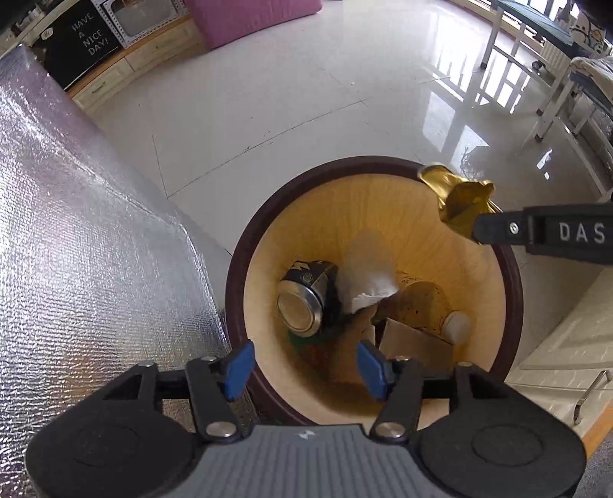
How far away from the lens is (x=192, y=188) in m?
0.90

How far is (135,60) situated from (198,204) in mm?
1269

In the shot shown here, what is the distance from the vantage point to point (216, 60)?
44.28 inches

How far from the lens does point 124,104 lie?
1.16 m

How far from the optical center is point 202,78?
108.9 cm

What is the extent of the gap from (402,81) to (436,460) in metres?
1.29

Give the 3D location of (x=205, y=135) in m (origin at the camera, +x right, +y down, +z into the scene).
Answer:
(-0.387, -0.555, 0.961)

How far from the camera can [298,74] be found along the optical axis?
1002 millimetres

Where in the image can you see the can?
(306, 302)

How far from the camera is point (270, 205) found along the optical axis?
28.2cm

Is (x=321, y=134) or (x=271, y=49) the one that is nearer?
(x=321, y=134)

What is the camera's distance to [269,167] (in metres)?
0.88

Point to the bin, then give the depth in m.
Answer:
[238,268], 0.283 m

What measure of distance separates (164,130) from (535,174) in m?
1.52

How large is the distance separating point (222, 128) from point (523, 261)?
114.9 cm

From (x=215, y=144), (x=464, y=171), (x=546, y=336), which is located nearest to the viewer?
(x=546, y=336)

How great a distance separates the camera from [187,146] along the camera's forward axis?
958mm

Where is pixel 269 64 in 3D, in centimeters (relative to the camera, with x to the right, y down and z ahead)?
(-16.9, -99.6, 105.0)
